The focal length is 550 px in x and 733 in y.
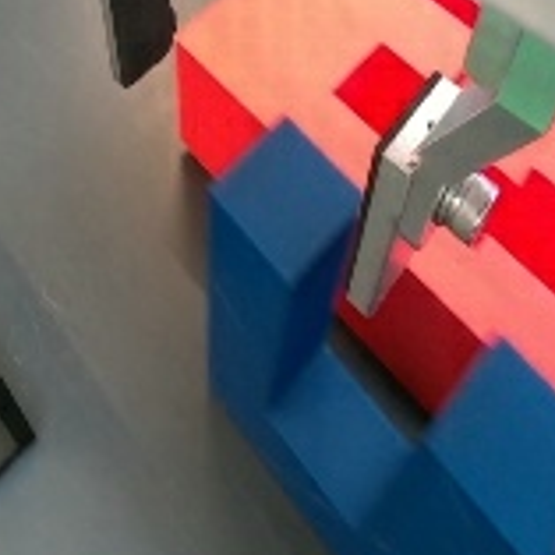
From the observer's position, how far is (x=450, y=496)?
0.409 feet

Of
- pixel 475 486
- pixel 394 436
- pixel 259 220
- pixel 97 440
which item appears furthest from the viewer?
pixel 97 440

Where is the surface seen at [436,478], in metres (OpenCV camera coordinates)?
(0.034, 0.033, 0.125)

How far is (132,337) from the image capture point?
0.760 ft

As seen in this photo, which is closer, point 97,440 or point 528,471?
point 528,471

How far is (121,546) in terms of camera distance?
0.652 ft

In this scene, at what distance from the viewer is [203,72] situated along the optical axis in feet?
0.746

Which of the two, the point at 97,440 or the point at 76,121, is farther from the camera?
the point at 76,121

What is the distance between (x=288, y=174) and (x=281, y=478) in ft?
0.324

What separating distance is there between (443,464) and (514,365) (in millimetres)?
26

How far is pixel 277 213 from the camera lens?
0.466 feet

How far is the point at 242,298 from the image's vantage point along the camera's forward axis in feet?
0.521

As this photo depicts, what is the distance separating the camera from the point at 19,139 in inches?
10.52

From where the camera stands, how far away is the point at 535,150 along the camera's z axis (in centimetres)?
23.5

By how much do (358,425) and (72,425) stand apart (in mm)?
112

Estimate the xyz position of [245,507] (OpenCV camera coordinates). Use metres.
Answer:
(-0.012, 0.065, 0.210)

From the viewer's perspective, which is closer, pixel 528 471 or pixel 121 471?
pixel 528 471

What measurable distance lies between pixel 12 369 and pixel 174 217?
0.088m

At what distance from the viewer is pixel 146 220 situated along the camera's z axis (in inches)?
10.07

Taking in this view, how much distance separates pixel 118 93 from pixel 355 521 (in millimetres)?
201

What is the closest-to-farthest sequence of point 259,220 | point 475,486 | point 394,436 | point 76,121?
point 475,486 < point 259,220 < point 394,436 < point 76,121

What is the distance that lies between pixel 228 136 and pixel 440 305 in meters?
0.103

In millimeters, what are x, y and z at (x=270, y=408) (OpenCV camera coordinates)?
(-3, 33, 189)
